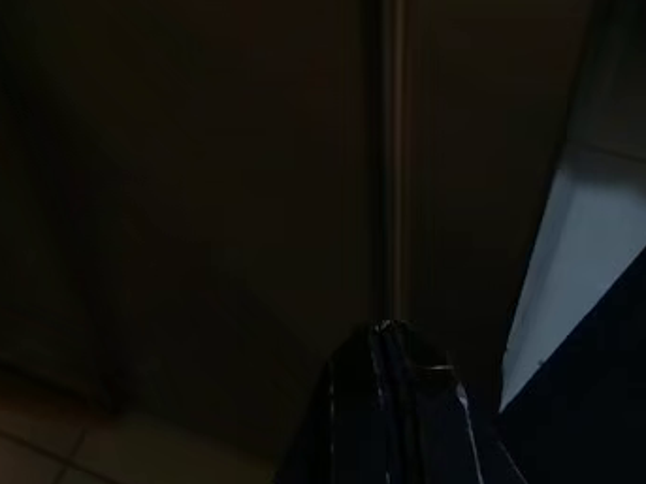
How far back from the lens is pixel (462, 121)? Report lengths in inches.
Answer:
About 9.9 in
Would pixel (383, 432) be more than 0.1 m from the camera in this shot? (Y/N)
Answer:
N
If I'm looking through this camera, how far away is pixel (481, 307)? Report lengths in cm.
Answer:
About 35.2 cm
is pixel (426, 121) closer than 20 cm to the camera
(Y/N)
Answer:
N
